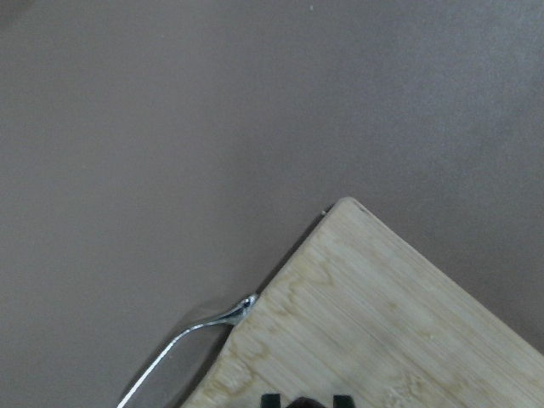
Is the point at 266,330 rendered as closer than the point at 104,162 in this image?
Yes

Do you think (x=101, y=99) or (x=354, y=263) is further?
(x=101, y=99)

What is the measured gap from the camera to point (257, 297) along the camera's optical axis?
0.582ft

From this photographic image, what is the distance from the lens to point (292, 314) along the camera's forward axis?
170mm

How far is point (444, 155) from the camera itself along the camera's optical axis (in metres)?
0.186

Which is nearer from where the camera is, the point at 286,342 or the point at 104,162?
the point at 286,342

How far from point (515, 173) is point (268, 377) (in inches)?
5.80

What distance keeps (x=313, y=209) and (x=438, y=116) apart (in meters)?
0.074

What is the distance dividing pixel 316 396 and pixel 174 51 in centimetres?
17.2

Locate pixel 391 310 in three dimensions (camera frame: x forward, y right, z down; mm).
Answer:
(169, 51, 47)

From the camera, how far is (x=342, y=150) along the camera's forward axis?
187 millimetres

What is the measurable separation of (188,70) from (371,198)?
0.353 feet

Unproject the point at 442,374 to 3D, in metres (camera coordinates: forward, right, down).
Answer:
(0.168, 0.072, 0.074)

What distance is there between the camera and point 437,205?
18.5 centimetres

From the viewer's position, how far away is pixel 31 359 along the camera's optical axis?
7.43 inches

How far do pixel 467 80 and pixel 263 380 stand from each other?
16.7 centimetres

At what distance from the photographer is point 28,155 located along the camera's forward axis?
19.2cm

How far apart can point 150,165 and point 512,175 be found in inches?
6.80

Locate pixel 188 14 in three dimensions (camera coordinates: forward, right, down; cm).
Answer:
(19.1, -4.1, -9.2)

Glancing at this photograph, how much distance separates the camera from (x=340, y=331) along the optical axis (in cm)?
16.9

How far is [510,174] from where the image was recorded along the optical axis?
7.27 inches
